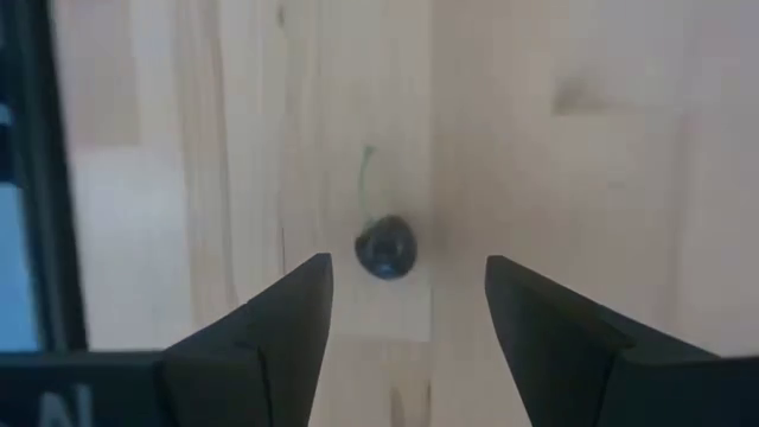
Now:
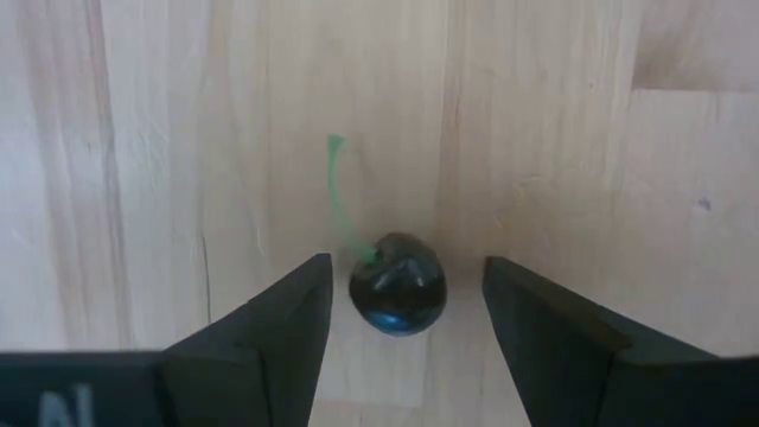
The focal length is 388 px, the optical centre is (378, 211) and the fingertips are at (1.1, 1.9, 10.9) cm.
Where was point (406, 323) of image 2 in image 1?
[394, 270]
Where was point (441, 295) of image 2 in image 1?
[414, 252]
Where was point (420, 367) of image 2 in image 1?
[426, 310]
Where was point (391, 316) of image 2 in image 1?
[386, 264]
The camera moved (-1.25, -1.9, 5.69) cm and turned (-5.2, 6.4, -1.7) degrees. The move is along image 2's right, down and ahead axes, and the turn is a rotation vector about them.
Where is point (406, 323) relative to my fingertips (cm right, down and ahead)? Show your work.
Same point in image 1: (394, 270)
Lens distortion: small
With the camera's turn undone = (394, 270) rotated by (5.2, -6.4, 1.7) degrees = (349, 234)
Parallax in y = 234 − 323 = -89 px
Pixels from centre = 234 − 211 = 23 px
Depth = (focal length × move down − pixels from centre × move ahead) / parallax = (388 × (-1.9) − 23 × 5.69) / (-89) = (-737.2 − 130.87) / (-89) = -868.07 / (-89) = 9.8 cm
Right of the camera = (x − centre x) × depth / focal length = (406 − 378) × 9.8 / 388 = 0.7 cm
Down from the camera = (y − centre y) × depth / focal length = (323 − 211) × 9.8 / 388 = 2.8 cm
Offset = (right, down, depth) − fingertips = (0.7, 2.8, 9.8) − (1.1, 1.9, 10.9) = (-0.4, 0.9, -1.1) cm
Between the fingers? yes
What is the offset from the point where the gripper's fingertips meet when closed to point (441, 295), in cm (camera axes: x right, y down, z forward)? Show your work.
Same point in image 1: (414, 252)
Lens distortion: small
With the camera's turn undone = (414, 252) rotated by (5.2, -6.4, 1.7) degrees = (370, 217)
Parallax in y = 217 − 295 = -78 px
Pixels from centre = 217 − 211 = 6 px
Depth = (focal length × move down − pixels from centre × move ahead) / parallax = (388 × (-1.9) − 6 × 5.69) / (-78) = (-737.2 − 34.14) / (-78) = -771.34 / (-78) = 9.9 cm
Right of the camera = (x − centre x) × depth / focal length = (441 − 378) × 9.9 / 388 = 1.6 cm
Down from the camera = (y − centre y) × depth / focal length = (295 − 211) × 9.9 / 388 = 2.1 cm
Offset = (right, down, depth) − fingertips = (1.6, 2.1, 9.9) − (1.1, 1.9, 10.9) = (0.5, 0.2, -1.0) cm
Between the fingers? yes
